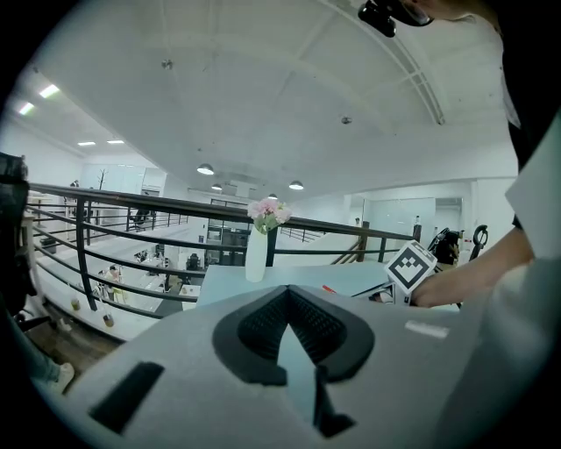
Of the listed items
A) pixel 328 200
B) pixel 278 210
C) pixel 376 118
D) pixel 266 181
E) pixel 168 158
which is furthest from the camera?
pixel 266 181

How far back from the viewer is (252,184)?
6462mm

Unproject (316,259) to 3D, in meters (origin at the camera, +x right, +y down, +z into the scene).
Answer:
(0.638, 0.731, 2.588)

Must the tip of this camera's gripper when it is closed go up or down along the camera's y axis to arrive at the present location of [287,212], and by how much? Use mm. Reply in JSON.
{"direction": "up", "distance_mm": 87}

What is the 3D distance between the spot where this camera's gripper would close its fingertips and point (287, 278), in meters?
0.47

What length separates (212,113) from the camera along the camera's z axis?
2.48 m

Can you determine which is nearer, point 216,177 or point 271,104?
point 271,104

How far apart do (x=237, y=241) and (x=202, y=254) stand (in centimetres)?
220.0

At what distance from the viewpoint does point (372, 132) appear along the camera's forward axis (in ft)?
8.67

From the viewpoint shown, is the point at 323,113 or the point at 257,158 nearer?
the point at 323,113

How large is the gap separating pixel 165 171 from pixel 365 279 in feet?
19.29

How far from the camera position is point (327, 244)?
2.87 meters

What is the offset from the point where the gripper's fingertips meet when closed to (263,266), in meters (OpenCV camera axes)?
(-0.089, 0.106, 0.363)

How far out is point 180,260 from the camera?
5912 mm

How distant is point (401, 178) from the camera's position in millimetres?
2525

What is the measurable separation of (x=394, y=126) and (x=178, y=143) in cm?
604.8

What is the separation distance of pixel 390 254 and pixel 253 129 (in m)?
5.64

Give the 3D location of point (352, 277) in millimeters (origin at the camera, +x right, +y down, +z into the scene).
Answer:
(352, 286, 621)

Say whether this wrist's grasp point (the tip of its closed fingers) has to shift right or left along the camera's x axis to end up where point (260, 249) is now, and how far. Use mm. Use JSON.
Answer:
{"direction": "left", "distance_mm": 94}

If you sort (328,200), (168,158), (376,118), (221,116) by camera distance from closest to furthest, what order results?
(376,118) → (221,116) → (168,158) → (328,200)

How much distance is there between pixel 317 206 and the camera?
5.74 m

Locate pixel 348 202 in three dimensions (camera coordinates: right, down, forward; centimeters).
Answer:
(222.8, -73.8, 440.0)

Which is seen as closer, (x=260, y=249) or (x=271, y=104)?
(x=260, y=249)

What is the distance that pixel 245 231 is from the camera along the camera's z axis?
7836 millimetres

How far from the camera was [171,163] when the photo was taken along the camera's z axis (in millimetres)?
3539

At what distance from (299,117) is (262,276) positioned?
3.52 meters

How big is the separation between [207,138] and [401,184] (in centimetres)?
558.3
